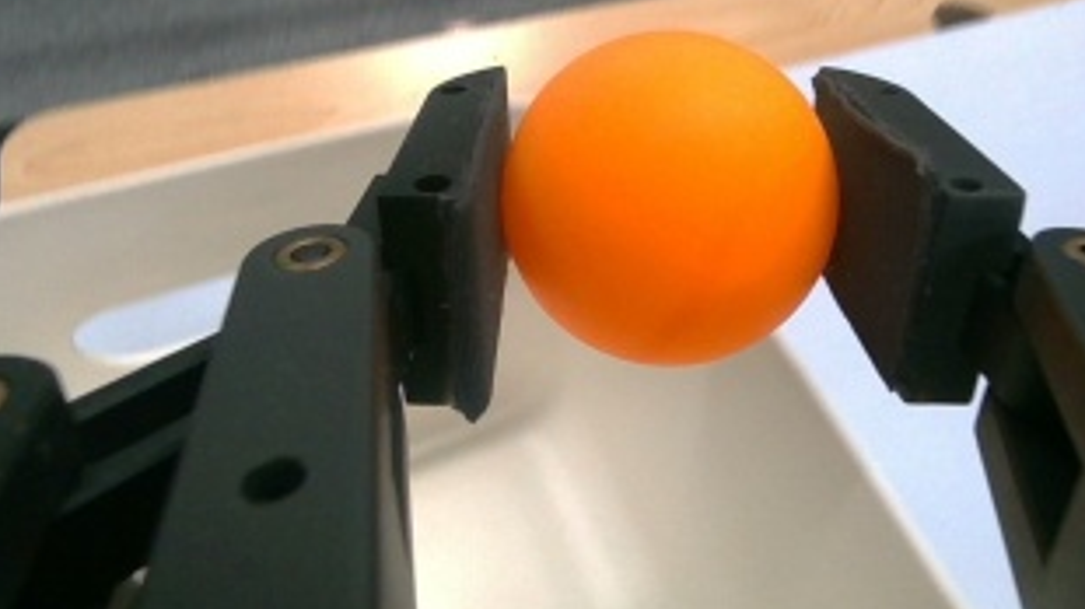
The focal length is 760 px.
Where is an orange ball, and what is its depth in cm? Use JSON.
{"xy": [670, 183], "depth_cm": 9.4}
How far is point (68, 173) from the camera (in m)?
0.348
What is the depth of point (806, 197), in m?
0.099
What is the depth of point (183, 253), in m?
0.171
